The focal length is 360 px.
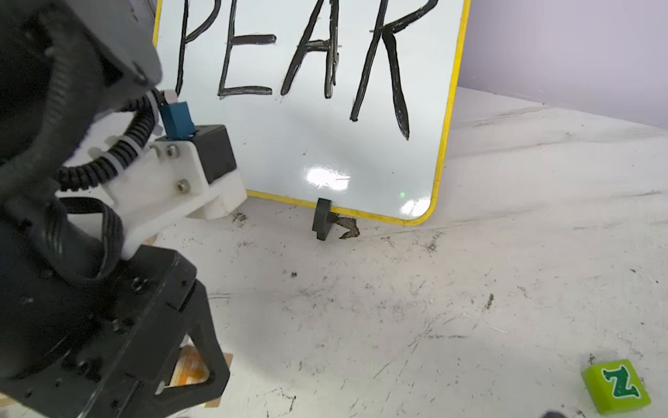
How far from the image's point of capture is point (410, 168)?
1.104 feet

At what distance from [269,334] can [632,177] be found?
408 mm

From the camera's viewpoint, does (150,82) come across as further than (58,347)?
No

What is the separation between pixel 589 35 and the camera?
41.8 centimetres

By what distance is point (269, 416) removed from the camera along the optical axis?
10.91 inches

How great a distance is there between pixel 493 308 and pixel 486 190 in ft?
0.437

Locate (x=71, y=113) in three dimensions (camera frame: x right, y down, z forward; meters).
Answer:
(-0.061, -0.021, 0.091)

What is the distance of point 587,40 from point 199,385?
1.702 ft

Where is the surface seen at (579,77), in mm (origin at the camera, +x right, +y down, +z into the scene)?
(316, -157, 450)

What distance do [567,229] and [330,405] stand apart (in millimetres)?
275

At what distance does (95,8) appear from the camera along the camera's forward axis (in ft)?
0.305

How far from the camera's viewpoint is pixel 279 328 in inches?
12.67

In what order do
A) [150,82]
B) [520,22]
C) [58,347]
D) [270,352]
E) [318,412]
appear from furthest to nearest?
[520,22]
[270,352]
[318,412]
[58,347]
[150,82]

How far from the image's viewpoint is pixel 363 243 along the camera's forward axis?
1.204ft

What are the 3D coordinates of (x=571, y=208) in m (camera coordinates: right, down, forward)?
(0.248, 0.000, 0.358)

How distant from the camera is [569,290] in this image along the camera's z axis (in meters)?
0.305

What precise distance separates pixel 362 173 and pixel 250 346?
0.178m

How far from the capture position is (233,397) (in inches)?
11.44

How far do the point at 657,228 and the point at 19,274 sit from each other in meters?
0.467

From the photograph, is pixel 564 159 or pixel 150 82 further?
pixel 564 159

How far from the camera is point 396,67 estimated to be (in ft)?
1.132

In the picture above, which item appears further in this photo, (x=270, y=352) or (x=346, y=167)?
(x=346, y=167)

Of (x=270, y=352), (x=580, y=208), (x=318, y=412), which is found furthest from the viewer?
(x=580, y=208)
